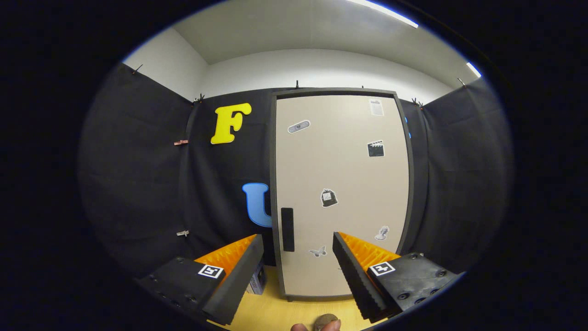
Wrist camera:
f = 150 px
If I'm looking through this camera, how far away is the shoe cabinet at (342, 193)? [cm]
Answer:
I'd estimate 35.5 cm.
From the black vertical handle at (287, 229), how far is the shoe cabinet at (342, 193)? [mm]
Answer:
Roughly 176 mm.
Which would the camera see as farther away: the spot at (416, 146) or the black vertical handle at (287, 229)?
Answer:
The spot at (416, 146), I'd say.
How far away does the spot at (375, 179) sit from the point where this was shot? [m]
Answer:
It's about 0.342 m away.
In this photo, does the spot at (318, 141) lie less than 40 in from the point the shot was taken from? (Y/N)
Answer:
Y
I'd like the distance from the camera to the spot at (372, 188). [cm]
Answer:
Roughly 34.2 cm from the viewpoint.
